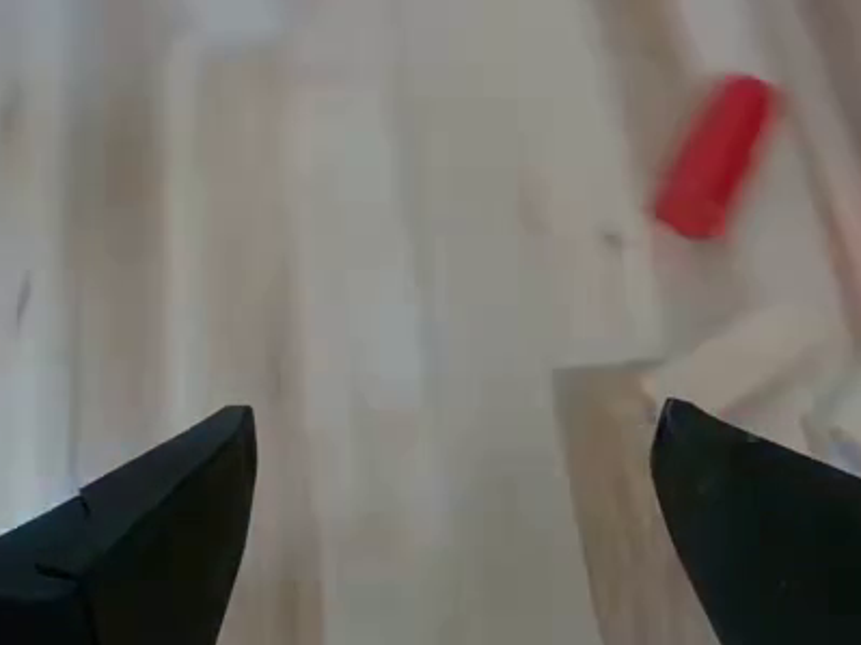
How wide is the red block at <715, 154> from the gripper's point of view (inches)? 1.0
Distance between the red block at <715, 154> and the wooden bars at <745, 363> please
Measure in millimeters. 79
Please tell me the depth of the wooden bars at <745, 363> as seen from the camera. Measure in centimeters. 26.2
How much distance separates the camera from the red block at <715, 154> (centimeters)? 25.7
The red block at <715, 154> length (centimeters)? 6.7
